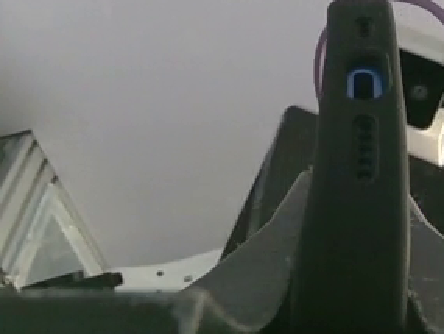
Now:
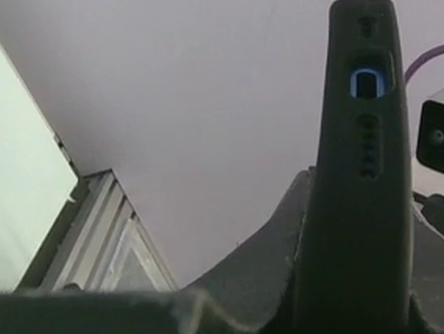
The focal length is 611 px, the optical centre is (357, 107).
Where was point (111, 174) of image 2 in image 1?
[30, 135]
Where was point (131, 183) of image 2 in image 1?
[52, 145]
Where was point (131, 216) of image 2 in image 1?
[52, 180]
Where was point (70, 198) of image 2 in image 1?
out of view
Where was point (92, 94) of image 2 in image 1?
[10, 49]
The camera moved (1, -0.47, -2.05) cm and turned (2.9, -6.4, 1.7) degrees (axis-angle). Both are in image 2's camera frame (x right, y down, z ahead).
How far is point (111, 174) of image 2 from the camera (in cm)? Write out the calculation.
Same point in image 1: (30, 135)
Lens distortion: small
Corrected for the turn = (30, 135) rotated by (-2.9, 6.4, -1.7) degrees = (113, 172)
Parallax in x = 113 - 111 = 2 px, too small to triangulate
Estimated depth ≈ 86.1 cm
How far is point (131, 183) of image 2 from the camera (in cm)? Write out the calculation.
Same point in image 1: (52, 145)
Lens distortion: small
Corrected for the turn = (52, 145) rotated by (-2.9, 6.4, -1.7) degrees = (134, 181)
Parallax in x = 134 - 131 = 3 px, too small to triangulate
Estimated depth ≈ 87.8 cm
